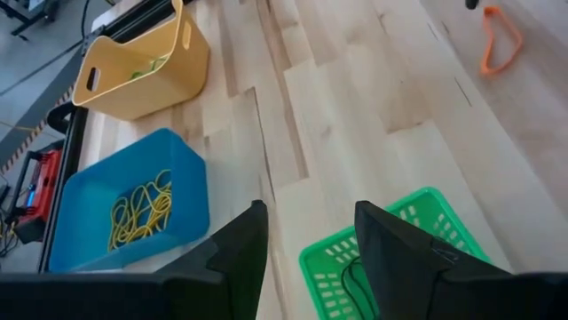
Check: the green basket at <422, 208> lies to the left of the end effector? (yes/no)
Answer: No.
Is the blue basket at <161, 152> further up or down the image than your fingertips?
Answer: Up.
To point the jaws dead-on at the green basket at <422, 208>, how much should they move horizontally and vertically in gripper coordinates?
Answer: Right: 8.9 cm, down: 4.8 cm.
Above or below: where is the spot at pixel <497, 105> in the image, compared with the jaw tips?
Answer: Above.
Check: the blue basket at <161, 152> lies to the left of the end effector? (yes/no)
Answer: Yes.
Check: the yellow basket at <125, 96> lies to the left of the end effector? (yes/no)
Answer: Yes.
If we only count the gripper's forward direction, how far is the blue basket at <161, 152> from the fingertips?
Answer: 25.2 cm.
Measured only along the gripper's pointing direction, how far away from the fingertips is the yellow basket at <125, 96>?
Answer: 31.3 cm.
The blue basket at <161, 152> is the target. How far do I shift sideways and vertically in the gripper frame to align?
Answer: Left: 17.1 cm, down: 5.7 cm.
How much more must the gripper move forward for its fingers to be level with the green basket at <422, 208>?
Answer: 9.0 cm.
